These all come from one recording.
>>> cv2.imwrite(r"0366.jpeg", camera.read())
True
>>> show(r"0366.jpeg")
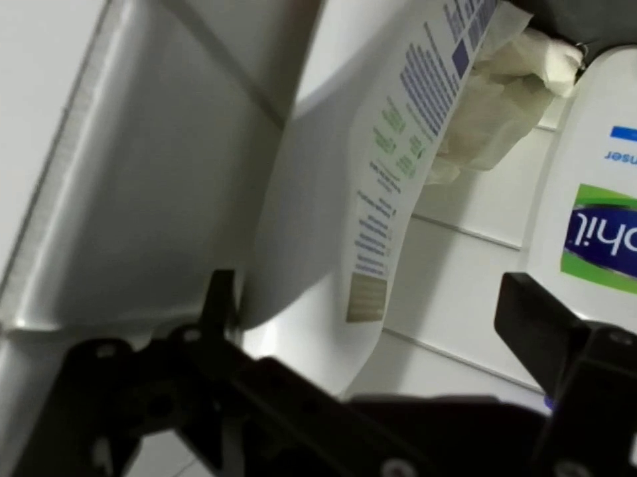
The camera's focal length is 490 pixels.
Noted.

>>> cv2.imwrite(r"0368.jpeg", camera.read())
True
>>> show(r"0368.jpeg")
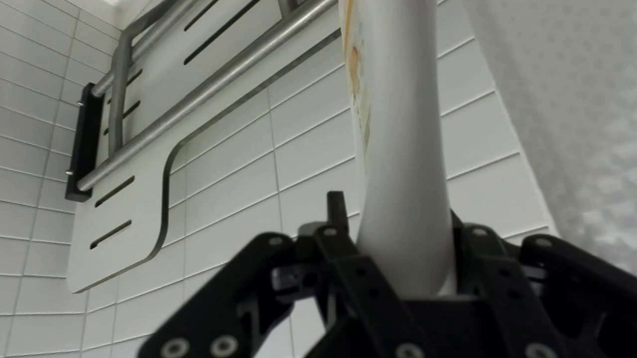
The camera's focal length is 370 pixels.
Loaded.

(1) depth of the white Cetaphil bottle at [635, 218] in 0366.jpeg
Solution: About 22.2 centimetres.
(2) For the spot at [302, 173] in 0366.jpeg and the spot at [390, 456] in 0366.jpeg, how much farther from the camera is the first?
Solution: 6.8 centimetres, approximately.
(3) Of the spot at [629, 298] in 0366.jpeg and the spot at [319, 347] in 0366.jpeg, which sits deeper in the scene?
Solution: the spot at [629, 298] in 0366.jpeg
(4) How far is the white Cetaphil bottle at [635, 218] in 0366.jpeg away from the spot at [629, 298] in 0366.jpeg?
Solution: Close to 3.4 centimetres.
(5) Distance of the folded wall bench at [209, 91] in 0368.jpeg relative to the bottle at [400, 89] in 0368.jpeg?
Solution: Best guess: 50.0 centimetres.
